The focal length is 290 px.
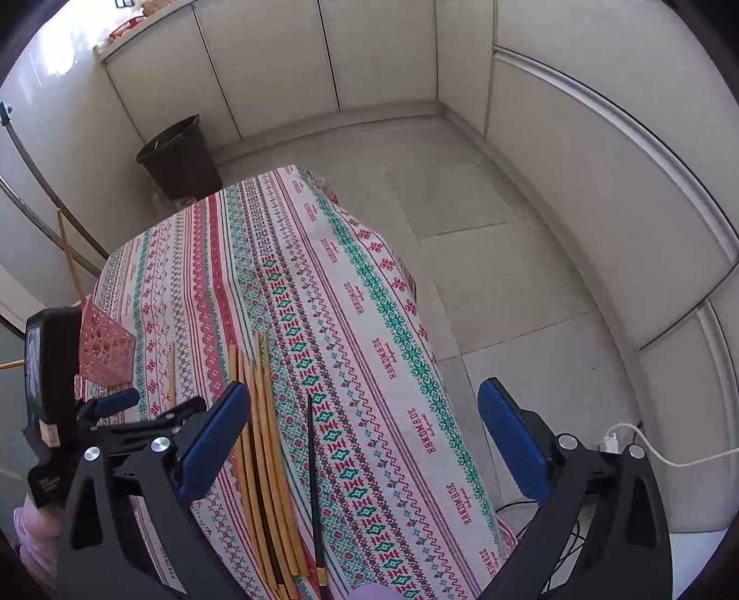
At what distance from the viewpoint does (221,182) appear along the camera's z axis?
922 mm

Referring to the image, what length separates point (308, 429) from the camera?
0.735 ft

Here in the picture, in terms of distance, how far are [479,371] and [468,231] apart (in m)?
0.353

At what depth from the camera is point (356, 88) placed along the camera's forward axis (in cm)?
85.2

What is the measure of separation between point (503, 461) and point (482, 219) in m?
0.570

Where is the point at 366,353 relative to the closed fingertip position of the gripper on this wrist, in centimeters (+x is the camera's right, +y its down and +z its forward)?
(0.0, 0.7, 12.5)

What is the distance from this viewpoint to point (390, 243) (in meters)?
0.667

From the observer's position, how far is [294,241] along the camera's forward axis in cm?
32.6

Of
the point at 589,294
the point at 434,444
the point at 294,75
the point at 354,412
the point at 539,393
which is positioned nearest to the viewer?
the point at 434,444

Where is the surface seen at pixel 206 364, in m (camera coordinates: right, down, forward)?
(-0.169, 0.064, 0.267)

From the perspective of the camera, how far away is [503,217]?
2.201 feet

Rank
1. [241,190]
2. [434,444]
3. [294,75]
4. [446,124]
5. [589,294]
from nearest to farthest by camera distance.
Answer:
[434,444] < [241,190] < [589,294] < [294,75] < [446,124]

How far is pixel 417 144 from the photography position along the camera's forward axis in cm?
89.5

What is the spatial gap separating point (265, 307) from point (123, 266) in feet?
1.155

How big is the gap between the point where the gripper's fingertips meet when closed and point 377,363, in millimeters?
120

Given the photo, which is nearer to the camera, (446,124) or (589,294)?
(589,294)

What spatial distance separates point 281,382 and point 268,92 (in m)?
1.044

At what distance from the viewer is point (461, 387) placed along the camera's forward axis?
47.9 cm

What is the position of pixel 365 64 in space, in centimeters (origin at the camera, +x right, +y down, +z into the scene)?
(0.3, -87.7, 76.3)

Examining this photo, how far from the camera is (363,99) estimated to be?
89.7 centimetres

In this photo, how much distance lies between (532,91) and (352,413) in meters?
0.738

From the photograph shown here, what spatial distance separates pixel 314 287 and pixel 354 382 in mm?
112

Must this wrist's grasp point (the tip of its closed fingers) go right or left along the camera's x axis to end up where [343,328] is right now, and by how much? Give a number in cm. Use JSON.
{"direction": "left", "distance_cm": 2.1}

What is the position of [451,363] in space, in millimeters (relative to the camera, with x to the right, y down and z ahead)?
(161, 109, 505)

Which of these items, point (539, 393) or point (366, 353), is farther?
point (539, 393)

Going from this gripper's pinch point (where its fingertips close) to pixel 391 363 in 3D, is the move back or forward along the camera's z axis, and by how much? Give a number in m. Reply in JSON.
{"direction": "forward", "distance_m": 0.116}

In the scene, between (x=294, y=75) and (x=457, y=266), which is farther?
(x=294, y=75)
